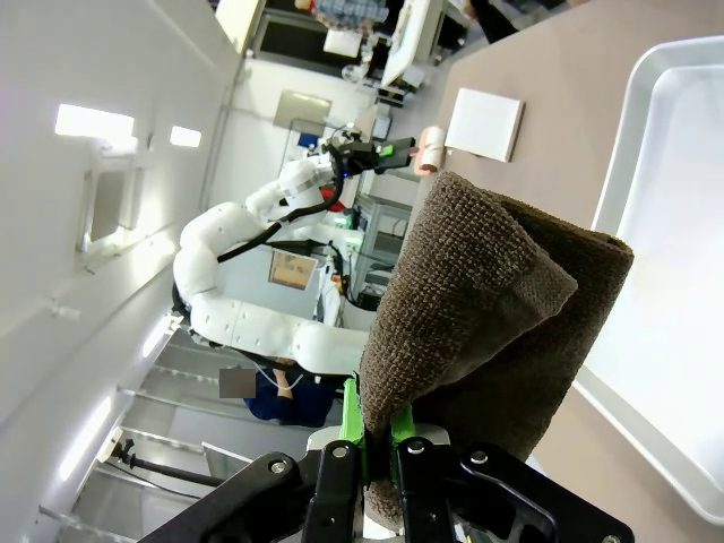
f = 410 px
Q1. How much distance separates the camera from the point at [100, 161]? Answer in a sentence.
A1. Relative to the camera, the point at [100, 161] sits at a depth of 2437 mm.

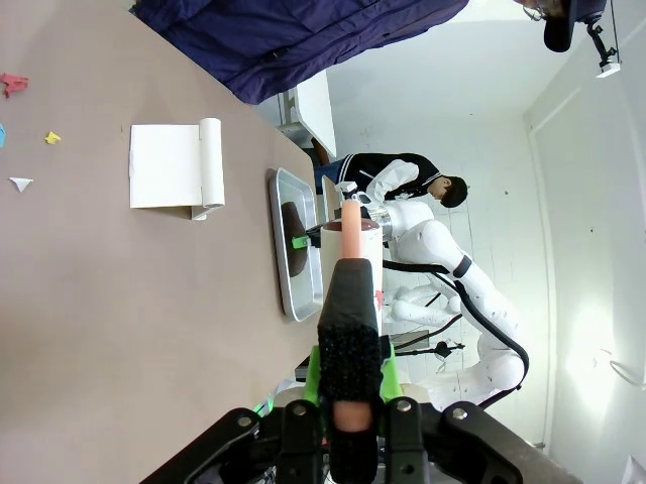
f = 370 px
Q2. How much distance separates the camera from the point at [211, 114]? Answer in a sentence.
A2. Relative to the camera, the point at [211, 114] sits at a depth of 582 mm.

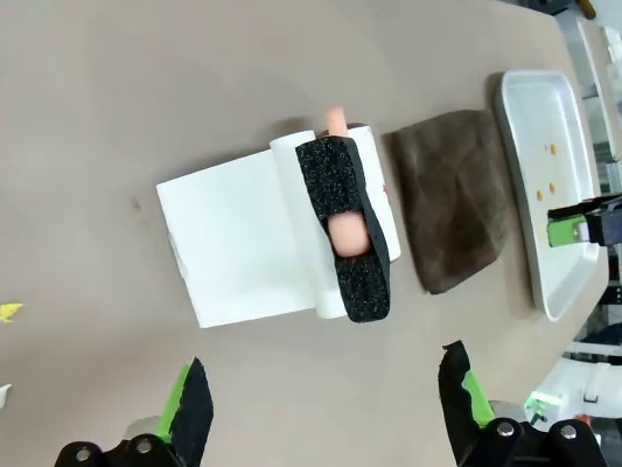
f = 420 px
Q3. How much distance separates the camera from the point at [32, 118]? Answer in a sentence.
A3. Relative to the camera, the point at [32, 118] sits at a depth of 220 mm.

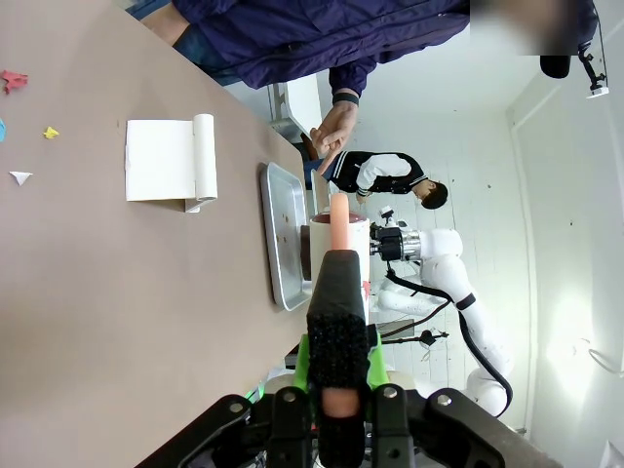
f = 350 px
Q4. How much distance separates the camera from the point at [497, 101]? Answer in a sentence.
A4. Relative to the camera, the point at [497, 101] sits at a depth of 3166 mm.

